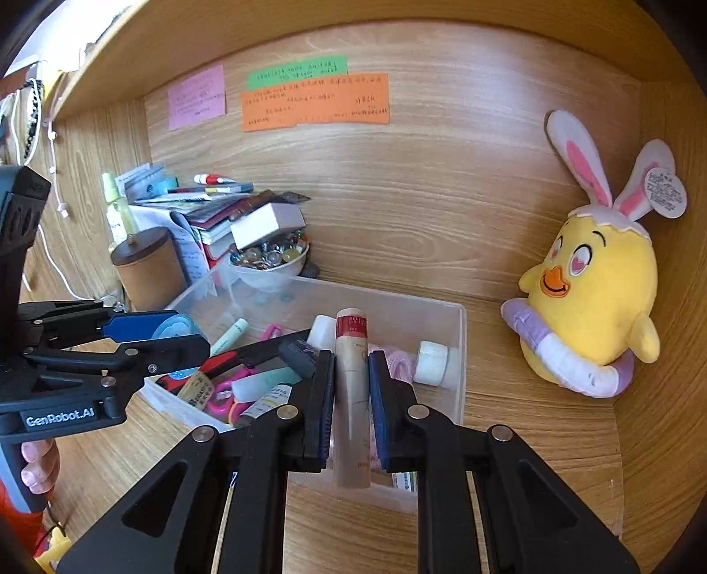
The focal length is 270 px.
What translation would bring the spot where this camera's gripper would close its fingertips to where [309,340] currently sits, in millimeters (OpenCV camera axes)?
(-36, 7, 113)

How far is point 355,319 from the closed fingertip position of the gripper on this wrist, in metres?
0.024

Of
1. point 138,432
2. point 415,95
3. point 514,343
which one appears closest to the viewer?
point 138,432

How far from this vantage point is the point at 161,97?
0.310 metres

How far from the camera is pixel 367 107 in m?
0.258

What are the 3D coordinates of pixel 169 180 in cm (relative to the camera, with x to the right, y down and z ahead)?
(-32.8, -20.6, 39.2)

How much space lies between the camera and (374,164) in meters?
0.299

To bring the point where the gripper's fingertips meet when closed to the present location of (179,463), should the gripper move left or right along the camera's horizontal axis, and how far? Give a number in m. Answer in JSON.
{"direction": "left", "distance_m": 0.047}

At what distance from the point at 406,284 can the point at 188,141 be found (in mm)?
431

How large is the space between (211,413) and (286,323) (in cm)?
13.3

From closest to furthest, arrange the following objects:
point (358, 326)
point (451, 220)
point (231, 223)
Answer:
point (358, 326) < point (451, 220) < point (231, 223)

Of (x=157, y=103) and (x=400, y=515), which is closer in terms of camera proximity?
(x=400, y=515)

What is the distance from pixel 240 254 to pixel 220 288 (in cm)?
7.0

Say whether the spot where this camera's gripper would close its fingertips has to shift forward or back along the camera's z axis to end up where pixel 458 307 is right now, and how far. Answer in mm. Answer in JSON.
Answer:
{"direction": "forward", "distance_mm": 86}

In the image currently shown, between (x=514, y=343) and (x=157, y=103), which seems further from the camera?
(x=157, y=103)

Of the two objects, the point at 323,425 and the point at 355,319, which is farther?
the point at 355,319

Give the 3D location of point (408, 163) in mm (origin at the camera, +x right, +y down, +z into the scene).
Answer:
(69, -149, 284)

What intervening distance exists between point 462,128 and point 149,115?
0.549m

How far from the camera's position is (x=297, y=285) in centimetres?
25.7

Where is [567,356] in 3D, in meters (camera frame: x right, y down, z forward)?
(0.168, 0.049, 0.155)

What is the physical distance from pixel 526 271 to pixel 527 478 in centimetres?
31.6

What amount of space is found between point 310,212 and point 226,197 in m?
0.117

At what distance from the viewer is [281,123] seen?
11.85 inches

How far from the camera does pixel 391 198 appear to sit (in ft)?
1.036

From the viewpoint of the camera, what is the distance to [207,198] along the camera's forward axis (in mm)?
286

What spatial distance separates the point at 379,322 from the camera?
25.1 centimetres

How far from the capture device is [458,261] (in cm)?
32.8
